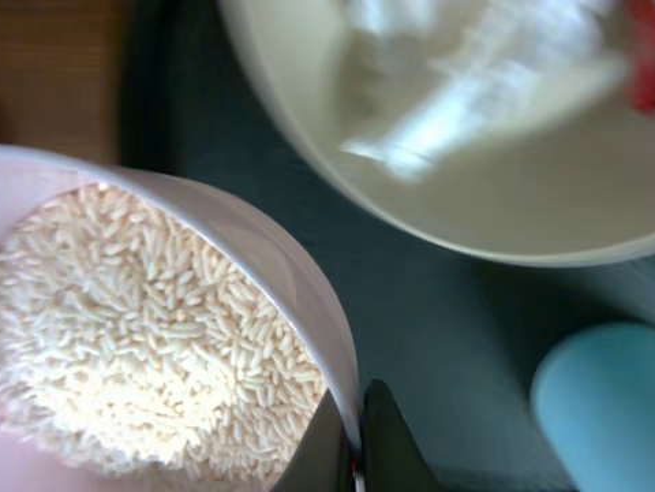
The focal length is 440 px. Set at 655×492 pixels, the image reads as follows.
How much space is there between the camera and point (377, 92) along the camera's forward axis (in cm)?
17.2

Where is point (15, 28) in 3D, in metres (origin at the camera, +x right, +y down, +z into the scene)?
(-0.140, -0.098, 0.211)

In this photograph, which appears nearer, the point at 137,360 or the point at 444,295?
the point at 137,360

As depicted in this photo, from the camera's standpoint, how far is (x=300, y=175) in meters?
0.20

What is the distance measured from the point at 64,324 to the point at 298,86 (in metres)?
0.10

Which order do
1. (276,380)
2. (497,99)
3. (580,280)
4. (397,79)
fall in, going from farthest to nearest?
1. (580,280)
2. (397,79)
3. (497,99)
4. (276,380)

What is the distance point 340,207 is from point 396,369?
0.284ft

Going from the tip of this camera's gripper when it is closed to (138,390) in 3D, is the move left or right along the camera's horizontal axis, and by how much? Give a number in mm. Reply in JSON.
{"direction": "left", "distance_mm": 56}

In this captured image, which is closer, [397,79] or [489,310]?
[397,79]

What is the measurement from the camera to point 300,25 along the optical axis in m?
0.17

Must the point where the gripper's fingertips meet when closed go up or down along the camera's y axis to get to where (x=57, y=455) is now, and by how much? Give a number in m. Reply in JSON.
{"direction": "down", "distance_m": 0.023}

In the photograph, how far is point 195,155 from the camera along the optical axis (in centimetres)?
20.9

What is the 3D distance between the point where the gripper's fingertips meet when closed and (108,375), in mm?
69

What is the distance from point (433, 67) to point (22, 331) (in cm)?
14.2

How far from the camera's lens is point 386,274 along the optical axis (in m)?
0.21

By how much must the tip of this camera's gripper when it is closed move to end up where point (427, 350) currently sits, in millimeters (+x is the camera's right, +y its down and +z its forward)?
(43, 17, 120)

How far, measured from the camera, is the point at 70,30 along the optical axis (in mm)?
206

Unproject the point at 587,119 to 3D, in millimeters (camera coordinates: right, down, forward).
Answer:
(104, -51, 169)

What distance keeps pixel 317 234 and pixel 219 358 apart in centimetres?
10.2

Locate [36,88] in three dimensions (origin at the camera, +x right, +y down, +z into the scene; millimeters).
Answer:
(-135, -74, 217)

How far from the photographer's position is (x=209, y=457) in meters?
0.12

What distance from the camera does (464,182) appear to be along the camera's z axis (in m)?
0.17

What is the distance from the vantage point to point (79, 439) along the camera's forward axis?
0.410 feet

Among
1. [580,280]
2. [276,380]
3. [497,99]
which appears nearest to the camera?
[276,380]

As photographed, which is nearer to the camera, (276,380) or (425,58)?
(276,380)

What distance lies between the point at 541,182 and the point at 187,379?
0.479 feet
